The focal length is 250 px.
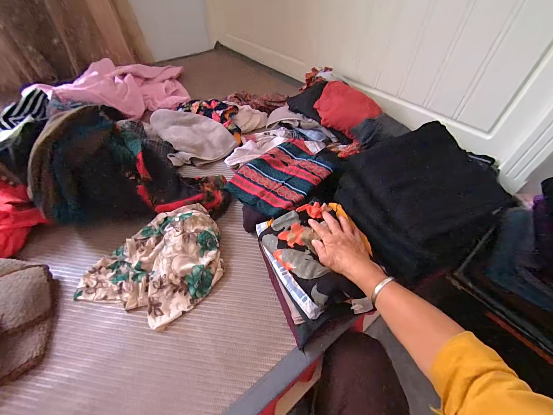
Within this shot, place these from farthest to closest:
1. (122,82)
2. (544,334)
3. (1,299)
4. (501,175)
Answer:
(122,82)
(501,175)
(544,334)
(1,299)

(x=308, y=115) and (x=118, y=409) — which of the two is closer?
(x=118, y=409)

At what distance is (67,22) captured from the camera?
1.183m

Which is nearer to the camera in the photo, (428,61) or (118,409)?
(118,409)

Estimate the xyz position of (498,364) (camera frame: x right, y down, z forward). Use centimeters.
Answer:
(25.5, 18.1, 28.4)

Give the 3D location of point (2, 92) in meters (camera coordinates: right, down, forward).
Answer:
(-1.305, -0.549, 1.179)

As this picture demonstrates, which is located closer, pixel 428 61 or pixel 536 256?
pixel 536 256

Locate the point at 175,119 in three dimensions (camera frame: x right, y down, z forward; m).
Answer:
(-0.377, -0.331, 0.926)

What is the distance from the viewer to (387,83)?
0.945 m

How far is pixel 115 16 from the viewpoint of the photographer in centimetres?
130.6

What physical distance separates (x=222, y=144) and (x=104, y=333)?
0.638 meters

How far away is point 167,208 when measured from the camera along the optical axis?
0.649 m

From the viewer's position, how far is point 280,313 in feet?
1.717

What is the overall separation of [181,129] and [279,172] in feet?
1.490

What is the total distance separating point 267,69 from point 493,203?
133.5cm

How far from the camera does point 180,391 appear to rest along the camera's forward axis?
43.2 cm

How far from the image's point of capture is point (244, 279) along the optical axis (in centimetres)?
57.8

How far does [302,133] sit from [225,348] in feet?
2.390

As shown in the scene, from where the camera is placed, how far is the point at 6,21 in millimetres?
1052

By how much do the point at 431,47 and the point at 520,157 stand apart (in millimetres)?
427

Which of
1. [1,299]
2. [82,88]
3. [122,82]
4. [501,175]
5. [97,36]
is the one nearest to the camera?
[1,299]

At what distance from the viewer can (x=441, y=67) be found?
0.790m

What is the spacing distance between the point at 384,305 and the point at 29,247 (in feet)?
2.612
